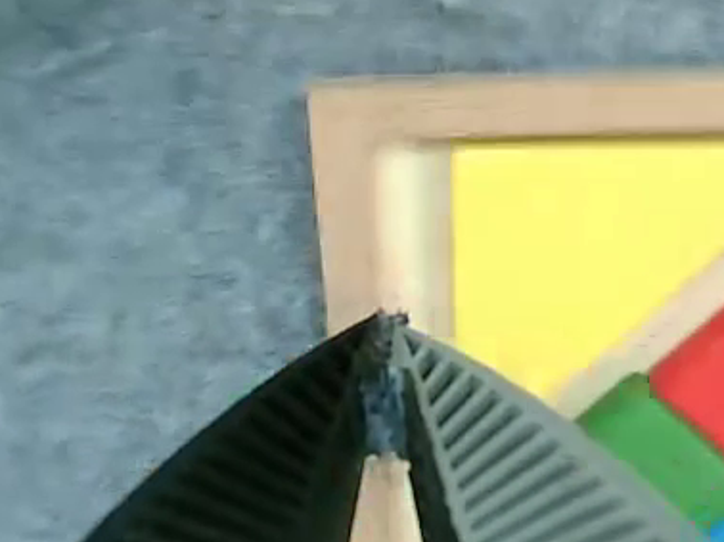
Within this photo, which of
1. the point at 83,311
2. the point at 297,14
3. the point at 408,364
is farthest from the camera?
the point at 83,311

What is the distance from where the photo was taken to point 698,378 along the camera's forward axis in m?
0.168

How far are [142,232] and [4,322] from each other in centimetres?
3.7

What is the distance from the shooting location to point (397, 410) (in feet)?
0.406

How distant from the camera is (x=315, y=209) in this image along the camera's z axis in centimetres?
17.0

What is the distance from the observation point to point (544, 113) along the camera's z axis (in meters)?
0.152

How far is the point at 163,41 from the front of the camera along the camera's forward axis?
16.1 cm

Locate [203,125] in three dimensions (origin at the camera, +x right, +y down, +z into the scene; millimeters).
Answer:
(-30, -28, 166)

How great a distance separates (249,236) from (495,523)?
9.7 centimetres

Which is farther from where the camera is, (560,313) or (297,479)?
(560,313)

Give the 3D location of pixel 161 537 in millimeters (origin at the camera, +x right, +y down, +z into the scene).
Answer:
(-20, 26, 90)

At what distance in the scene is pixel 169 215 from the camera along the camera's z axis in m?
0.174

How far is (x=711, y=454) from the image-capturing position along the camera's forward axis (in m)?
0.174

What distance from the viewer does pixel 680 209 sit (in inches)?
6.15

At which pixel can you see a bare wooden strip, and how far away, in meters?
[410, 253], 0.168 meters

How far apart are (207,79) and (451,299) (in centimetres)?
6.3

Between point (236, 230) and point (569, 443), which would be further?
point (236, 230)

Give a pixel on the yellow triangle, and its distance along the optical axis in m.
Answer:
(608, 234), 0.160 m

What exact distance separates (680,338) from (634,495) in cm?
8.5
